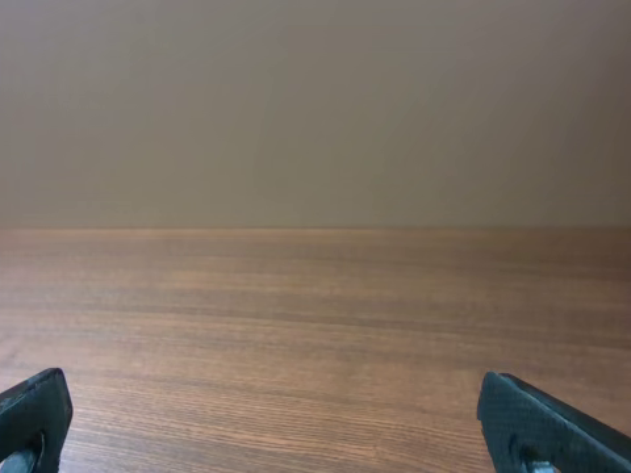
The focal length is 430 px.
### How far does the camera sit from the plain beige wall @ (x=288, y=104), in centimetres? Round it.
It's 56 centimetres away.

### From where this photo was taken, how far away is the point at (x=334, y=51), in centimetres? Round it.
Roughly 52 centimetres.

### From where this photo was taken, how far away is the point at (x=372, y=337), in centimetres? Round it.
Roughly 40 centimetres from the viewpoint.

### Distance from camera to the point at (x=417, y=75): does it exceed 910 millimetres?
no

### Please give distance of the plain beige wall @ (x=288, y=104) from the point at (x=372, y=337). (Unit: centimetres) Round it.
About 32 centimetres apart.

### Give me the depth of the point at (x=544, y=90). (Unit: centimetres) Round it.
51 centimetres.

